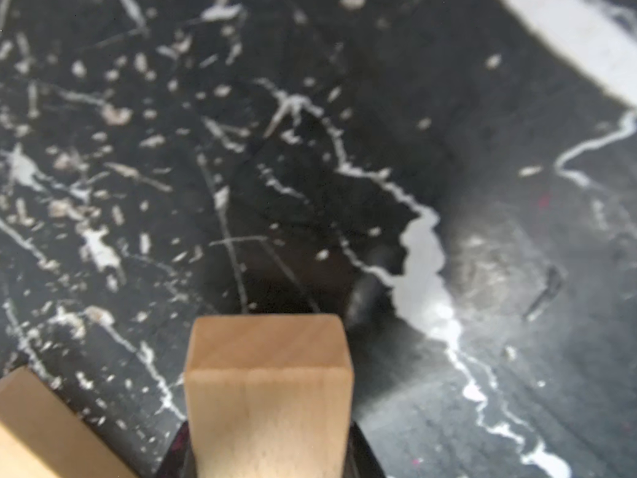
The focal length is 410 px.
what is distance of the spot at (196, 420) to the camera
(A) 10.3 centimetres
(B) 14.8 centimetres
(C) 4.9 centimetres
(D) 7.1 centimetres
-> (D)
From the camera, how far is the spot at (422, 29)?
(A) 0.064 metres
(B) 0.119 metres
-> (A)
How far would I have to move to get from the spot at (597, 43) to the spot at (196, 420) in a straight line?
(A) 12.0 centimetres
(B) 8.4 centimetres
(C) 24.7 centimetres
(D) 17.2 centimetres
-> (B)
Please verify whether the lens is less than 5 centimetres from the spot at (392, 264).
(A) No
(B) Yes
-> (A)
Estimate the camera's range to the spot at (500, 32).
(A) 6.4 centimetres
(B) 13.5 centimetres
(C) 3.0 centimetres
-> (A)
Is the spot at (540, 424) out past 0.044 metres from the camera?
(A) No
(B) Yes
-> (B)
